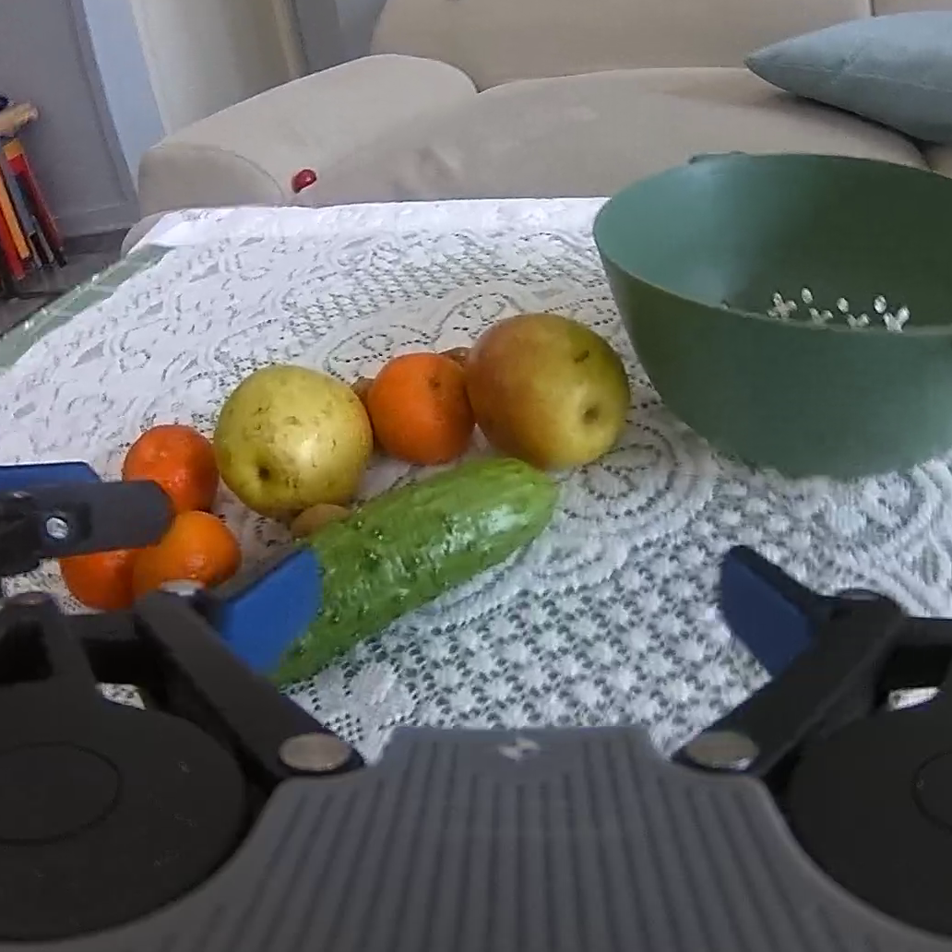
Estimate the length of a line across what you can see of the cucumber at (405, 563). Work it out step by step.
Real span ~ 3.8 cm
Endpoints: (368, 501), (428, 600)
Apparent span = sqrt((428 - 368)**2 + (600 - 501)**2) = 116 px
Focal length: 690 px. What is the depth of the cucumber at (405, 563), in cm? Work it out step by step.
Depth = focal length * real span / apparent span = 690 * 3.8 / 116 = 22.6 cm
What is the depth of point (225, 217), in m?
0.71
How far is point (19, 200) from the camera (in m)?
2.09
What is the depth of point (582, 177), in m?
0.62
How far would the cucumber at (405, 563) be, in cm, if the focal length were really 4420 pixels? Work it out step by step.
Depth = focal length * real span / apparent span = 4420 * 3.8 / 116 = 144.8 cm
